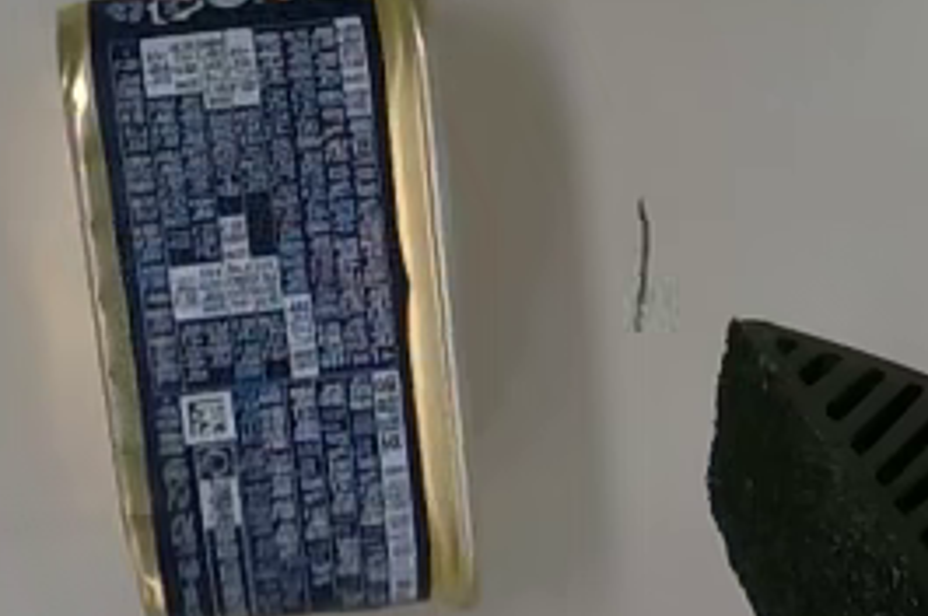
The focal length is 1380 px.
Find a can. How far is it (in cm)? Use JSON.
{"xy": [253, 124], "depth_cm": 18.6}
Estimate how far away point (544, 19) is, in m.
0.25
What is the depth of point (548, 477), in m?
0.26
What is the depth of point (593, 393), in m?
0.26
